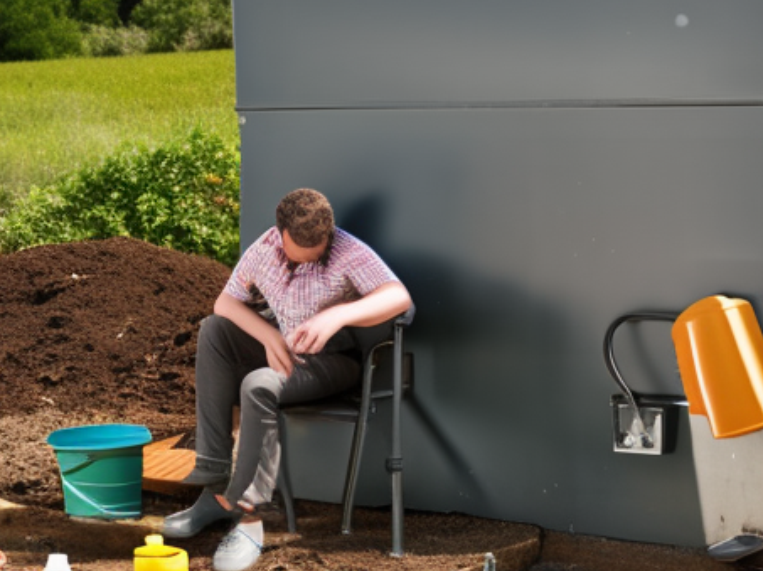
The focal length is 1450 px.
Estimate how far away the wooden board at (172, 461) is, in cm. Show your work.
Edge pixels: (178, 433), (178, 495)
True size ≈ 25.6 cm
Size in pixels = 495 - 433 = 62 px
Depth = focal length * true size / size in pixels = 1450 * 25.6 / 62 = 598.7 cm
